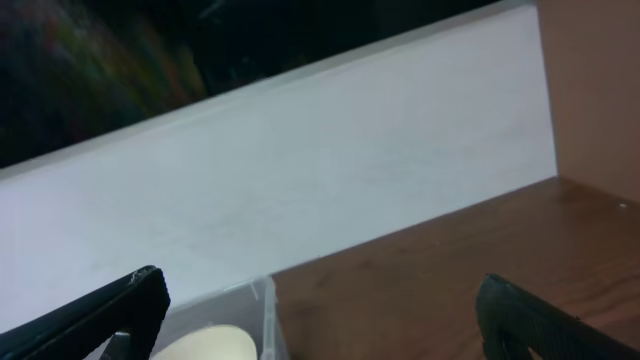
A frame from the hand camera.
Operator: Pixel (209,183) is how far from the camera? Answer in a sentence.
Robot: Pixel (209,183) is at a depth of 61.4cm.
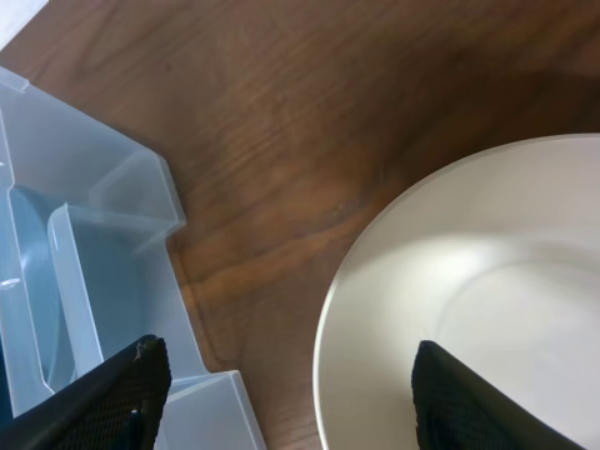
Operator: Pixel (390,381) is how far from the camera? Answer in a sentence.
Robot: Pixel (390,381) is at a depth of 18.8cm.
